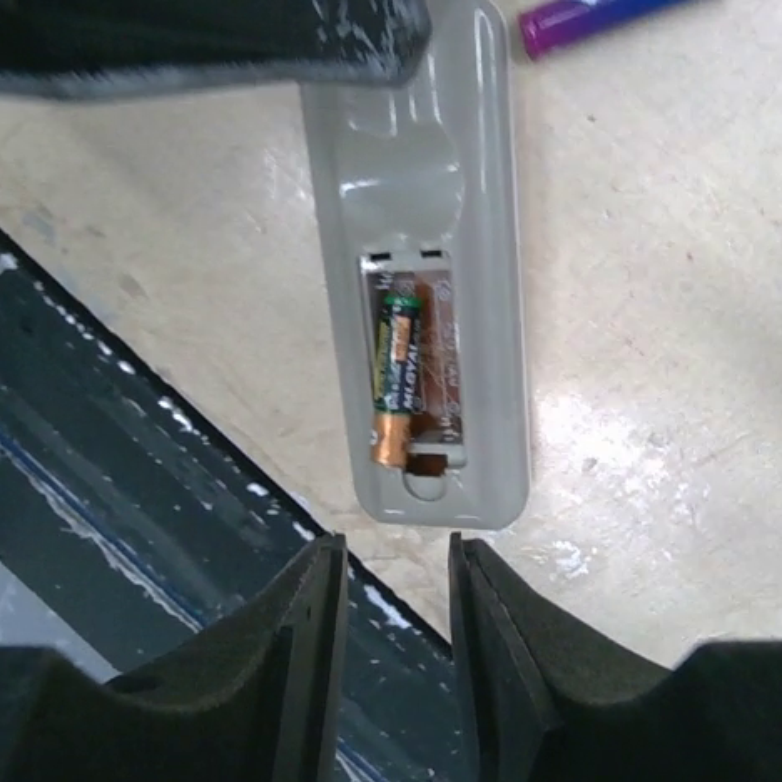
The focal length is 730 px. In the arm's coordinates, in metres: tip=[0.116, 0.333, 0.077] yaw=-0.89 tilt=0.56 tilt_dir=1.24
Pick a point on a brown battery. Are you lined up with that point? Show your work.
Brown battery: at (396, 335)
Spot straight below the gripper: (456, 455)
Offset right in the picture ≈ -0.014 m
Offset up in the picture ≈ 0.032 m
Picture right, in the arm's axes = (cos(yaw), sin(yaw)) = (cos(-0.89), sin(-0.89)) = (0.629, -0.777)
Picture up, in the arm's axes = (-sin(yaw), cos(yaw)) = (0.777, 0.629)
Move = offset right × picture right + offset up × picture up = -0.014 × (0.629, -0.777) + 0.032 × (0.777, 0.629) = (0.016, 0.031) m
Goal = tip + move = (0.116, 0.333) + (0.016, 0.031) = (0.132, 0.364) m
Distance to move = √(0.016² + 0.031²) = 0.035 m
Lined up (within 0.02 m)? 0.035 ≥ 0.02, so no
